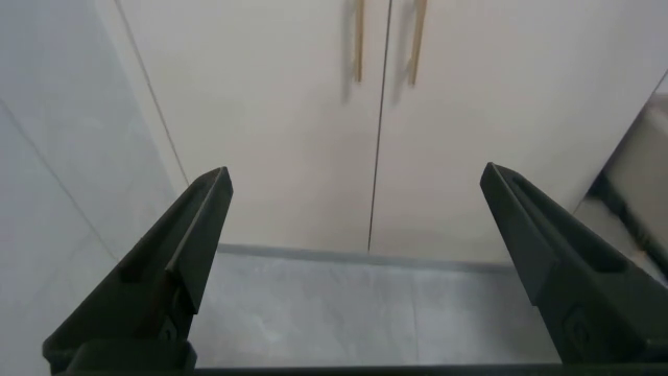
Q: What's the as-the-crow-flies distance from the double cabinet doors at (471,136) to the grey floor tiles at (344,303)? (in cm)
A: 50
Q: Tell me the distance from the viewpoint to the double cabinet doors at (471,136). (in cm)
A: 57
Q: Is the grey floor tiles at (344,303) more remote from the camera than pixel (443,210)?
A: Yes.
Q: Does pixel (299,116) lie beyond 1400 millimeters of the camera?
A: No.
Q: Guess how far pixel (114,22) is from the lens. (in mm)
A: 500
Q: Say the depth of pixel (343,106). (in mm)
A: 559
